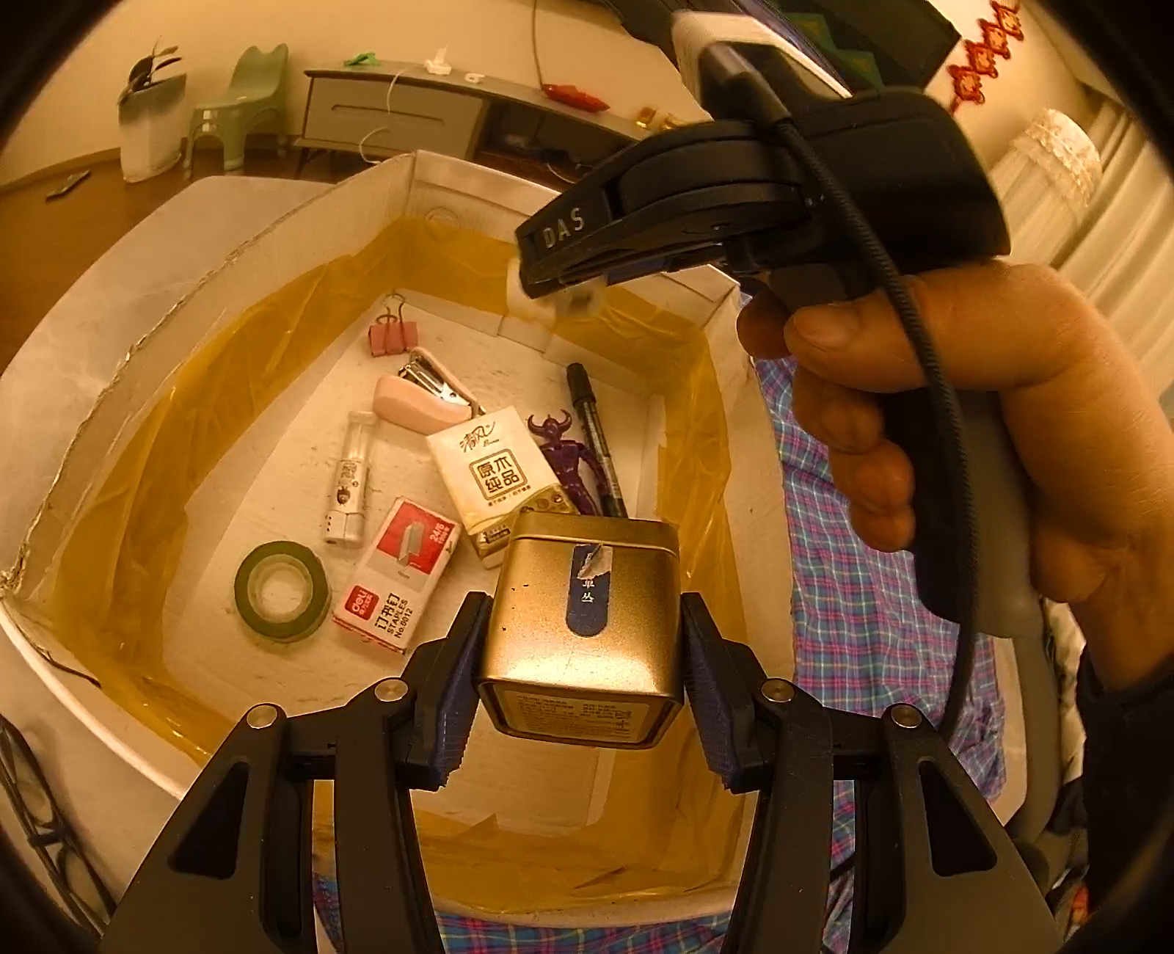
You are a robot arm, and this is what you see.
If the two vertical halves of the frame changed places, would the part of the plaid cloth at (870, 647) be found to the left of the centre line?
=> yes
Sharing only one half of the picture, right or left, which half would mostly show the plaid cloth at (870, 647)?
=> right
